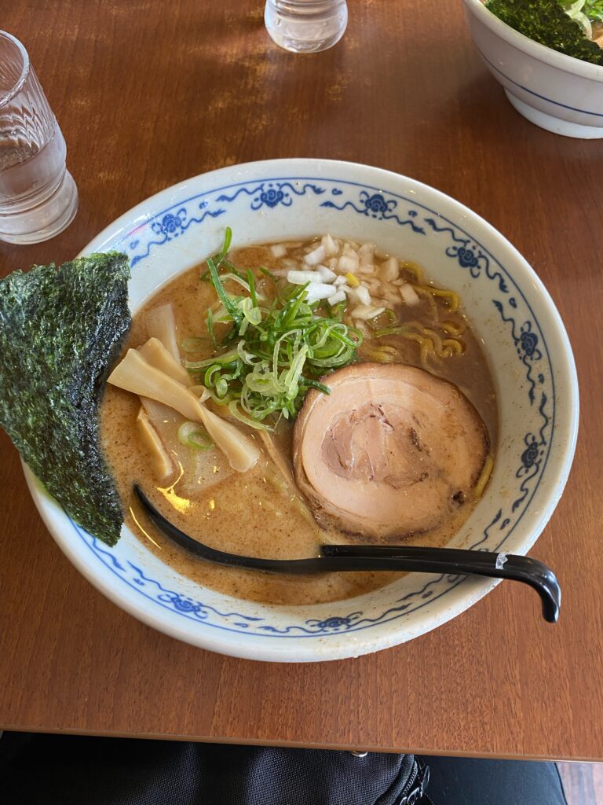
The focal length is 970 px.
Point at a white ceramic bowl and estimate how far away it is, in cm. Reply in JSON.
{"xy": [490, 312], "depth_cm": 41.2}
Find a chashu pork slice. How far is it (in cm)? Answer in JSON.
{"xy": [387, 450], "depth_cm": 40.7}
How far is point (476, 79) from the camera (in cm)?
53.8
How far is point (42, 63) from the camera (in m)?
0.54
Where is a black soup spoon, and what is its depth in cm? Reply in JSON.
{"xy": [381, 561], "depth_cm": 35.4}
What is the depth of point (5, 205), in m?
0.46
